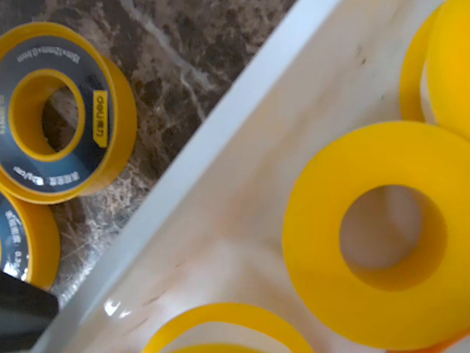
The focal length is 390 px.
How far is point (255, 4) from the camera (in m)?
0.132
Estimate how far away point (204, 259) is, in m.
0.138
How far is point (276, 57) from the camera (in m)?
0.068
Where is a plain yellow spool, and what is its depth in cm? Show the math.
Location: (406, 305)
Opposite edges: (353, 132), (446, 338)
Size in the image = √((446 − 353)² + (338 − 132)²) = 226 px
Physical size ≈ 5.7 cm
Distance from the camera = focal length × physical size ÷ size in the image = 390 × 5.7 ÷ 226 = 9.8 cm
